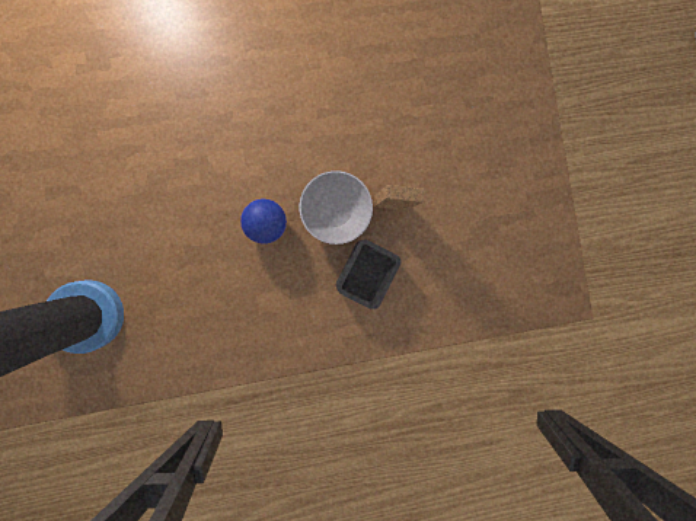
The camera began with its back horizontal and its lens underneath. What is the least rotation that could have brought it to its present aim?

5 deg

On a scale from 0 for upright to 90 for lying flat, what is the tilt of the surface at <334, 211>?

90 deg

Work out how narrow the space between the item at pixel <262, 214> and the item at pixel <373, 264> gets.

9.1 cm

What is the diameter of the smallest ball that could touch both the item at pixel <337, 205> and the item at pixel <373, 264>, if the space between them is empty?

0.7 cm

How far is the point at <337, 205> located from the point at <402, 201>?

10.7 cm

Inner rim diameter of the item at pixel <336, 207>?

8.8 cm

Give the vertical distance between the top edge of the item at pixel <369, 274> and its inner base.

2.7 cm

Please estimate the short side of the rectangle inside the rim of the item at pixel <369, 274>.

4.8 cm

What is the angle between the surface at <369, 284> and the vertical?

89 deg

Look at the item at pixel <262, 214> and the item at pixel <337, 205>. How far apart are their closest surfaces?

1.9 cm

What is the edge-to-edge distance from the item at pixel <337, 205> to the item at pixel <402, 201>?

0.6 cm

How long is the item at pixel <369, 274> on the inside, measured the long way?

6.5 cm

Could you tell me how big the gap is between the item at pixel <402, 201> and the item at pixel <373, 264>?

4.7 cm

